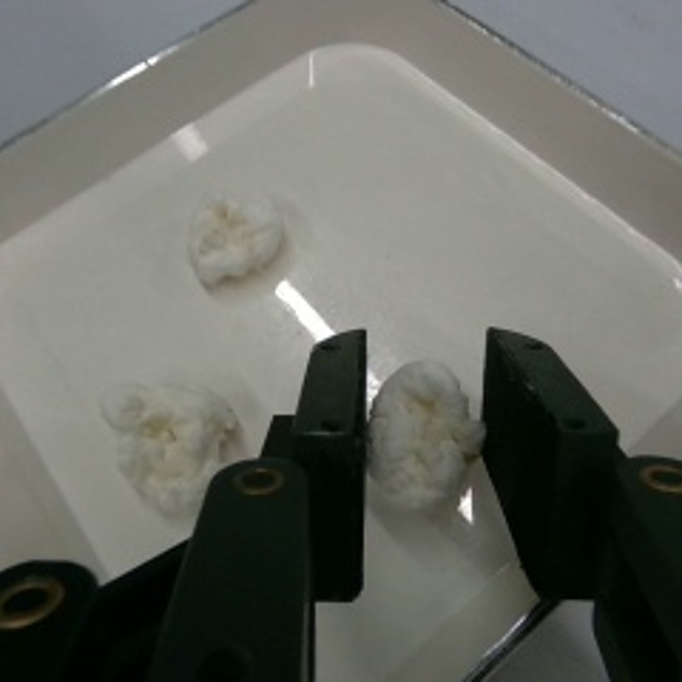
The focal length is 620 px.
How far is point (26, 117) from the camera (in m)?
0.18
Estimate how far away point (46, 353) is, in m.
0.14
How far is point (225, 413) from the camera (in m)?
0.12
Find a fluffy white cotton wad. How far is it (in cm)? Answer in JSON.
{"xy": [427, 439], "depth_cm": 8.7}
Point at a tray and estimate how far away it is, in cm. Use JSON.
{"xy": [490, 208], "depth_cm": 14.4}
